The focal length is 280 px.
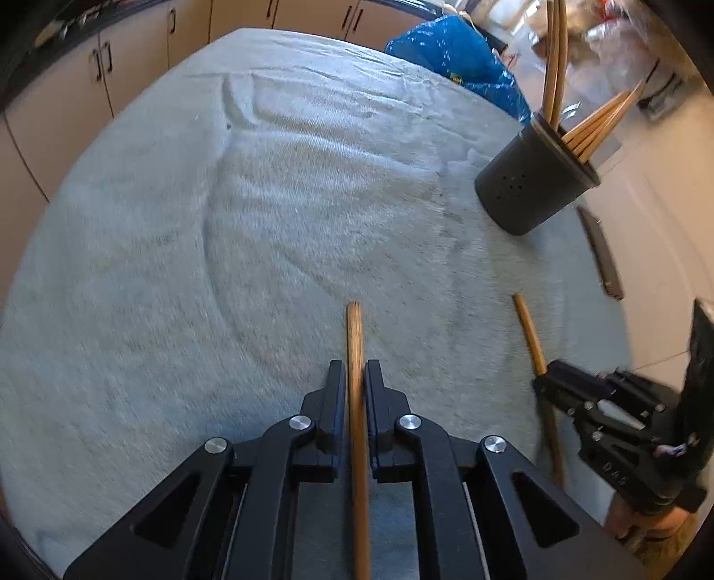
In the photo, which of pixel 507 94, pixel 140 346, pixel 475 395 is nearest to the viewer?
pixel 140 346

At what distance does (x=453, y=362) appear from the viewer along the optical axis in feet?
0.50

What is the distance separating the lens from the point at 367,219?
16.8cm

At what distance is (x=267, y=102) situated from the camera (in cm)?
18.6

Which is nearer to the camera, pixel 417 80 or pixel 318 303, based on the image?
pixel 318 303

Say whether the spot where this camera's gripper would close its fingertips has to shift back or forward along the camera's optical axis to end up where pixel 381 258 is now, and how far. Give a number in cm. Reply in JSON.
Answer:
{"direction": "forward", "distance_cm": 3.0}

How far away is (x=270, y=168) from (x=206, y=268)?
0.08 metres

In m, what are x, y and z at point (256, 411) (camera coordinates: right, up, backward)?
(-0.044, -0.051, -0.110)

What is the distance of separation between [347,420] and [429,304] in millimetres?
83

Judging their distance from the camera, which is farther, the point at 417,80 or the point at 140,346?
the point at 417,80

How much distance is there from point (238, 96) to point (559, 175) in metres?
0.27

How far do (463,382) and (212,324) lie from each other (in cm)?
14.1

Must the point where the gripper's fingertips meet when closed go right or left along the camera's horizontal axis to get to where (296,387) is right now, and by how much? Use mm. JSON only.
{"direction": "left", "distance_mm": 27}

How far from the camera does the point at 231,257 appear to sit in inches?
5.19

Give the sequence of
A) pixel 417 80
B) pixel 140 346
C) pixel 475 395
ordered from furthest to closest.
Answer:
1. pixel 417 80
2. pixel 475 395
3. pixel 140 346

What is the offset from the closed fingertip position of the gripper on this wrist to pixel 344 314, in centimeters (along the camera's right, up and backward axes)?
(-0.5, 2.6, -1.1)

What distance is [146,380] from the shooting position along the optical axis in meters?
0.10

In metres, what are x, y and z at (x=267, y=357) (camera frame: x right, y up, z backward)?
(-0.041, -0.028, -0.121)

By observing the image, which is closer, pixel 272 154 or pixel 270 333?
pixel 270 333

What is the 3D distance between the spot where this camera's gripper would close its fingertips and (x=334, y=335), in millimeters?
20

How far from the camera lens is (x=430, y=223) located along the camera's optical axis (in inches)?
7.31

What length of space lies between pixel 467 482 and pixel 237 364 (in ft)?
0.34

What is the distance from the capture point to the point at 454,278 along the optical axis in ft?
0.57

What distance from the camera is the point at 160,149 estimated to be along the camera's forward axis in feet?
0.46

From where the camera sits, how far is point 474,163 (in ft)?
0.80

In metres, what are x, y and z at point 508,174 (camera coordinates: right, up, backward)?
(0.126, 0.102, -0.185)

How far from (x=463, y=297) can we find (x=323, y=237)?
0.10 meters
